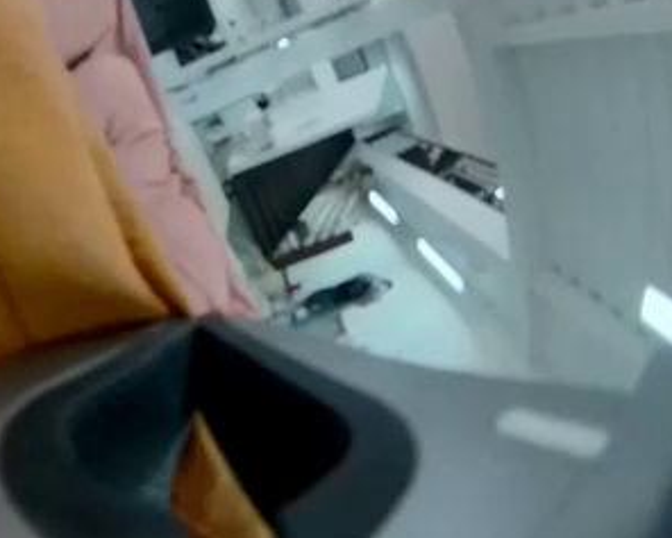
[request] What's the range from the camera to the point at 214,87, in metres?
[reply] 1.800 m from the camera.
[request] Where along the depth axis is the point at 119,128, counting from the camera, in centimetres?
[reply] About 30.2 cm from the camera.
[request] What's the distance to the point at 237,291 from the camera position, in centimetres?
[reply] I'd estimate 47.3 cm.
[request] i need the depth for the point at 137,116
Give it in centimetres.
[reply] Looks like 31.7 cm.
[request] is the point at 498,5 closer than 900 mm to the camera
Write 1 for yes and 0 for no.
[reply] 0
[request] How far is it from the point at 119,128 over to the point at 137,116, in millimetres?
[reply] They're about 28 mm apart.
